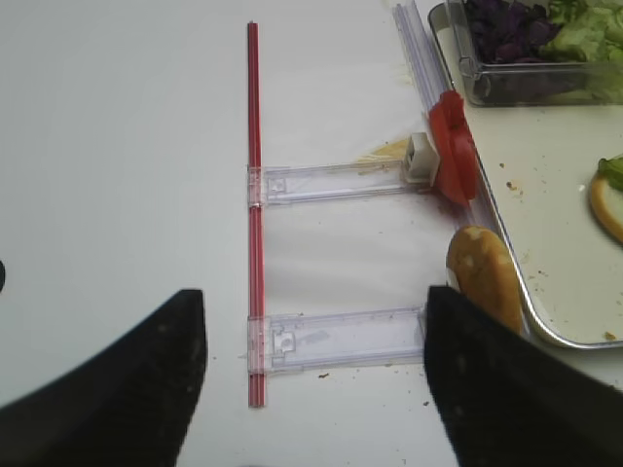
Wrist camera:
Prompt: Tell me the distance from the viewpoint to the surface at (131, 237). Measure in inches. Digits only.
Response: 13.6

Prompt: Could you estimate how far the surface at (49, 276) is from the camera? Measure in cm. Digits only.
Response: 33.1

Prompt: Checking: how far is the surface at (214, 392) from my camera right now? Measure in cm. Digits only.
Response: 28.9

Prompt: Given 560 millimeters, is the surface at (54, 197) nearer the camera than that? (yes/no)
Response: yes

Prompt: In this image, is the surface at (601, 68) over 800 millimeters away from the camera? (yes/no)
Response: no

